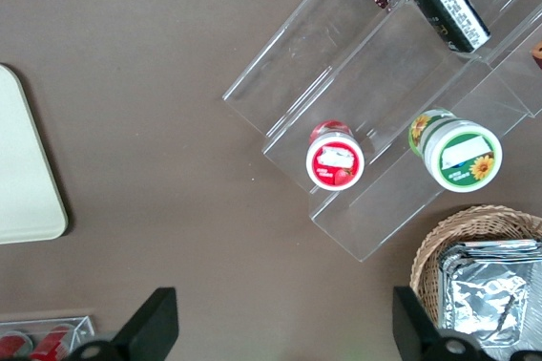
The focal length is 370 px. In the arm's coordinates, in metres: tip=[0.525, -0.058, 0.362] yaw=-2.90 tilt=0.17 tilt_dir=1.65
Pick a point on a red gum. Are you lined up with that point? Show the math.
Red gum: pixel (334, 159)
Where the gripper would land: (305, 157)
Gap right in the image ≈ 0.027 m
Gap up in the image ≈ -0.004 m
Image right, in the arm's axes = (cos(yaw), sin(yaw)) = (cos(-2.90), sin(-2.90)) = (-0.971, -0.239)
Image up, in the arm's axes = (-sin(yaw), cos(yaw)) = (0.239, -0.971)
Move = gap right · image right + gap up · image up = 0.027 · (-0.971, -0.239) + (-0.004) · (0.239, -0.971) = (-0.027, -0.003) m
Goal = tip + move = (0.525, -0.058) + (-0.027, -0.003) = (0.498, -0.061) m
Length of the move = √((-0.027)² + (-0.003)²) = 0.027 m
Lined up (within 0.02 m)? 0.027 ≥ 0.02, so no
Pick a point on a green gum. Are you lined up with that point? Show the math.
Green gum: pixel (461, 154)
Where the gripper would land: (305, 157)
Gap right in the image ≈ 0.120 m
Gap up in the image ≈ 0.019 m
Image right, in the arm's axes = (cos(yaw), sin(yaw)) = (cos(-2.90), sin(-2.90)) = (-0.971, -0.239)
Image up, in the arm's axes = (-sin(yaw), cos(yaw)) = (0.239, -0.971)
Move = gap right · image right + gap up · image up = 0.120 · (-0.971, -0.239) + 0.019 · (0.239, -0.971) = (-0.112, -0.047) m
Goal = tip + move = (0.525, -0.058) + (-0.112, -0.047) = (0.413, -0.105) m
Length of the move = √((-0.112)² + (-0.047)²) = 0.121 m
Lined up (within 0.02 m)? 0.121 ≥ 0.02, so no
